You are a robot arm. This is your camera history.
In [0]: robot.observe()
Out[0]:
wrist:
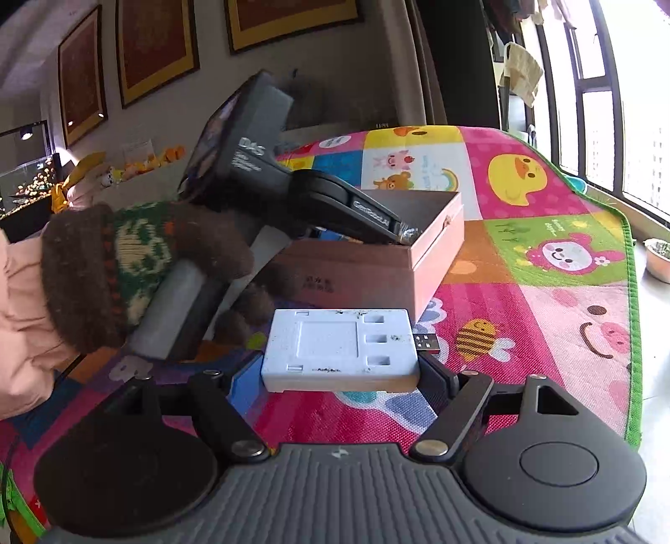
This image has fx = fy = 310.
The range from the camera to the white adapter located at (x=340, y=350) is 12.6 cm.
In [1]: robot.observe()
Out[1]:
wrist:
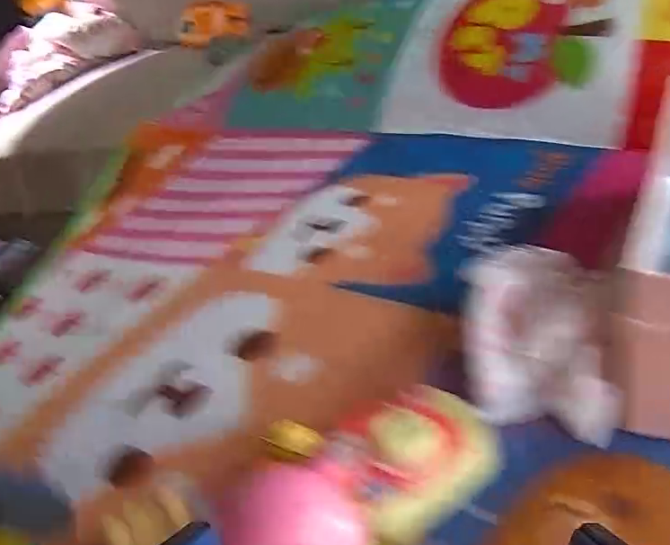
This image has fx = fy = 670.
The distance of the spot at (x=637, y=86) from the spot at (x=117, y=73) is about 156.8 cm.
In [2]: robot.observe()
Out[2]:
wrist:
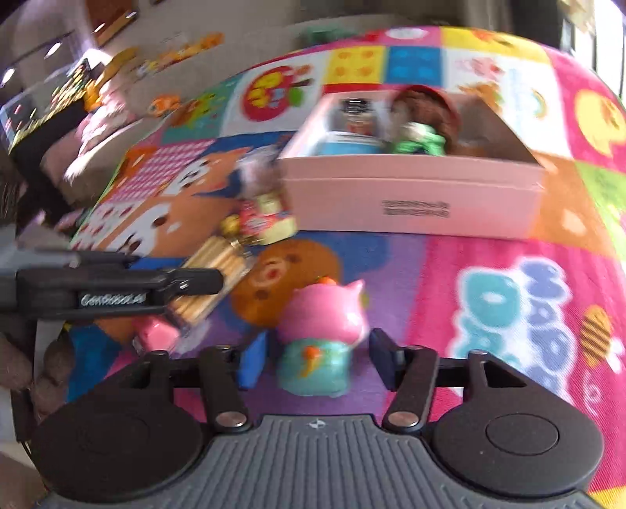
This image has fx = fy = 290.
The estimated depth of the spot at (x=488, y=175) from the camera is 17.0 cm.
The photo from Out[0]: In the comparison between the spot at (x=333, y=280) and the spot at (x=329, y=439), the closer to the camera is the spot at (x=329, y=439).
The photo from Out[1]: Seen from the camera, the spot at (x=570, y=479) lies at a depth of 21.2 cm.
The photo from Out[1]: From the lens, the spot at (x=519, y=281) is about 25.1 cm away.
